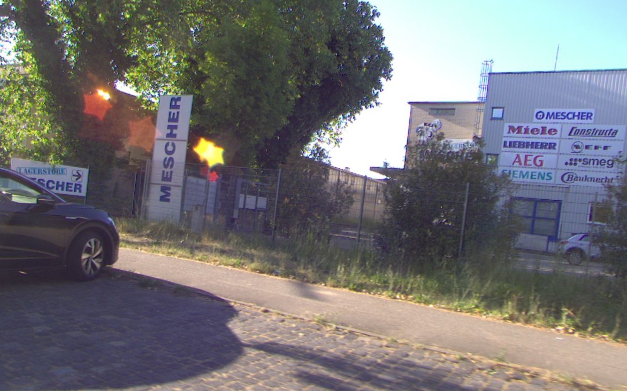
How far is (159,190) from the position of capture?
16.9m

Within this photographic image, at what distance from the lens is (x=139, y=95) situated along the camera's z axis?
33040 mm

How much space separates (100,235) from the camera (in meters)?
8.18

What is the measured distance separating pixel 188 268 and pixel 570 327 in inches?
255

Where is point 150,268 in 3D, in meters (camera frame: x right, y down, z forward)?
(-2.92, 1.26, 9.26)

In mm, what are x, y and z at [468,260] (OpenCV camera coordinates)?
(3412, 1408, 11792)

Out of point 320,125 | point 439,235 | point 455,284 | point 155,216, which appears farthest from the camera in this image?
point 320,125

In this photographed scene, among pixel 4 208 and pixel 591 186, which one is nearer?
pixel 4 208

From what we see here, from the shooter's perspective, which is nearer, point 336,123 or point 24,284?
point 24,284

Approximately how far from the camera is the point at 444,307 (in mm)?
8545

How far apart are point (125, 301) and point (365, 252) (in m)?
7.01

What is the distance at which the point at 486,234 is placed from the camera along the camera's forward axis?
1218 centimetres

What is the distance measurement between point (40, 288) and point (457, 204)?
896cm

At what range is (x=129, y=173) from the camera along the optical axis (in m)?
29.7

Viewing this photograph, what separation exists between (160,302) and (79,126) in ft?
65.1

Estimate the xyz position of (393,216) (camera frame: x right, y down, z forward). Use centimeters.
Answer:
(196, 51, 1314)

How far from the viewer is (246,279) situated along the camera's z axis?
932 cm

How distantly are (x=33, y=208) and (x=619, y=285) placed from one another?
31.2ft

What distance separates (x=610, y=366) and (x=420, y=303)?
9.93ft

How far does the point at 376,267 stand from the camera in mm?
11923

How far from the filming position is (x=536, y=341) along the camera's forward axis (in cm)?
703

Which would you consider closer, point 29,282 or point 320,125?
point 29,282

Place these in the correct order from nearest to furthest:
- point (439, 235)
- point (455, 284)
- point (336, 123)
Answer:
point (455, 284), point (439, 235), point (336, 123)
